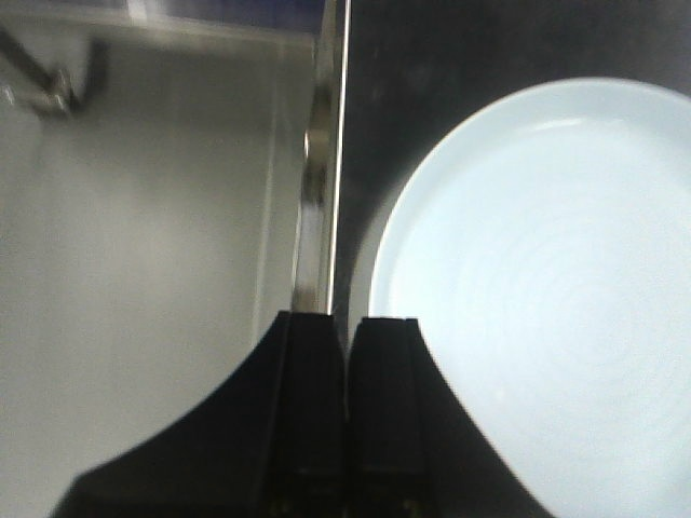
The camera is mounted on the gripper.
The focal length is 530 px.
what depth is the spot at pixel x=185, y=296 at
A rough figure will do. 37 inches.
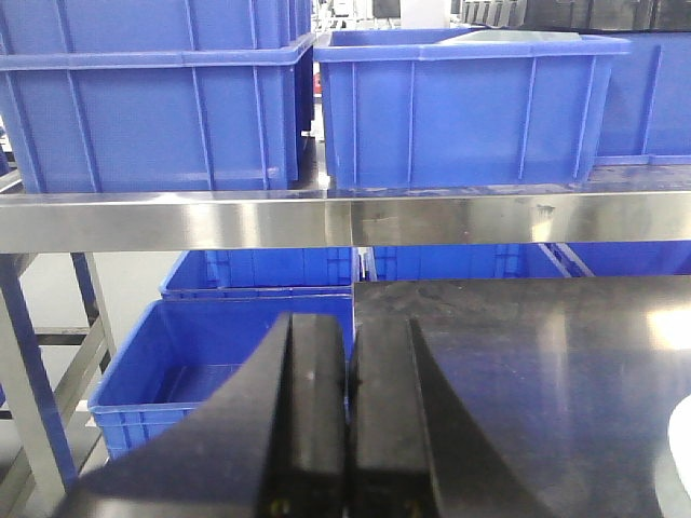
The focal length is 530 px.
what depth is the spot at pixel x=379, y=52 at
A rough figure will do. 23 inches.
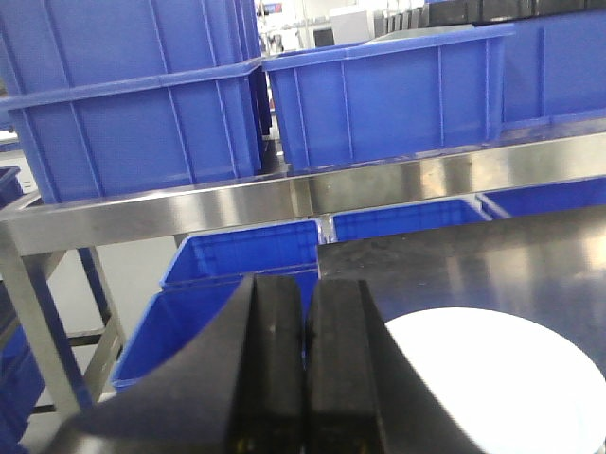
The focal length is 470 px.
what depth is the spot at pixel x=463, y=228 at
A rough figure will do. 25 inches.
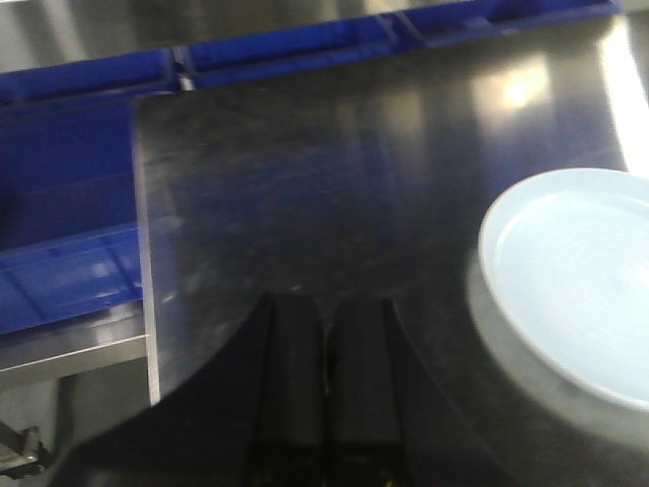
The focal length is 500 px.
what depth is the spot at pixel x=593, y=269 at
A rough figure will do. 13 inches.
